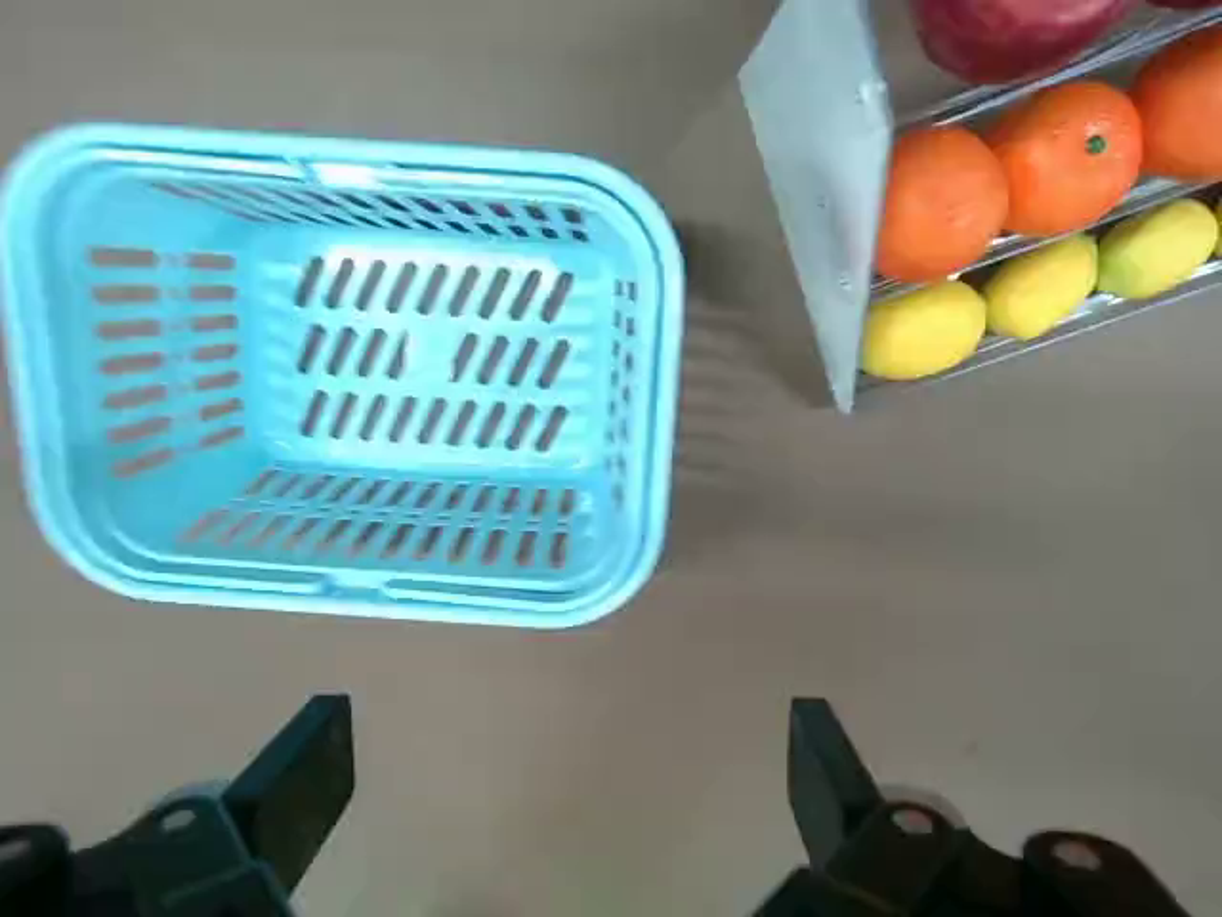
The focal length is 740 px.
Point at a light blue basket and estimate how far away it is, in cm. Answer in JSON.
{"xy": [340, 377], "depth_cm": 53.5}
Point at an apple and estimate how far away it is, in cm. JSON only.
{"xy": [982, 39], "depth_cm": 26.3}
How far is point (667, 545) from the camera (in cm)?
56.4
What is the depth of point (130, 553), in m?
0.392
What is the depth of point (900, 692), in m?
0.592
